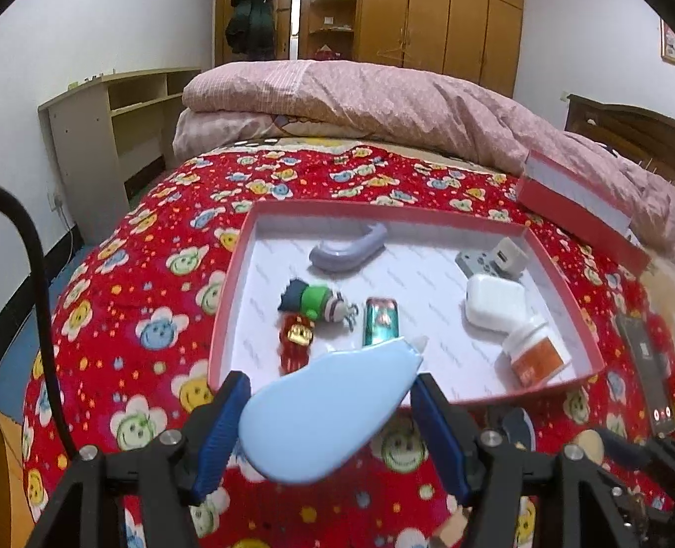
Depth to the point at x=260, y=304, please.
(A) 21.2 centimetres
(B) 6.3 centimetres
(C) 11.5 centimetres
A
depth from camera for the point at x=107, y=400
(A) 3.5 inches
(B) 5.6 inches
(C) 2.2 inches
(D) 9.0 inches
B
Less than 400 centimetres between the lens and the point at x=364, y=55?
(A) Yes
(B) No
A
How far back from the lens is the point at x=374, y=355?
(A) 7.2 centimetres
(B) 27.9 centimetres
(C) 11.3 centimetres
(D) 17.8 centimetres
C
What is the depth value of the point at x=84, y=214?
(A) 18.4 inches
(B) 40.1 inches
B
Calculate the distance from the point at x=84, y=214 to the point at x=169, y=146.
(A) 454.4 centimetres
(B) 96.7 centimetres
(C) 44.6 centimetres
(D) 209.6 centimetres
B
